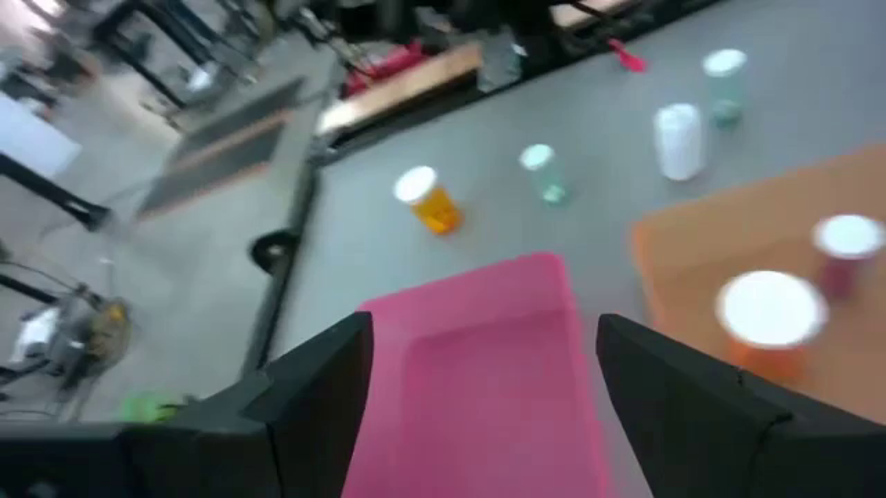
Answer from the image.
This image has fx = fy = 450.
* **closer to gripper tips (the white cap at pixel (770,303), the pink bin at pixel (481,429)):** the white cap
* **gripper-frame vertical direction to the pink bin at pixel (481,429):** down
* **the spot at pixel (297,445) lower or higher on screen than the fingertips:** lower
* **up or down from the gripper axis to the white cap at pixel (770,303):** down
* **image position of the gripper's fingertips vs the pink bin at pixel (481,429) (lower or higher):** higher
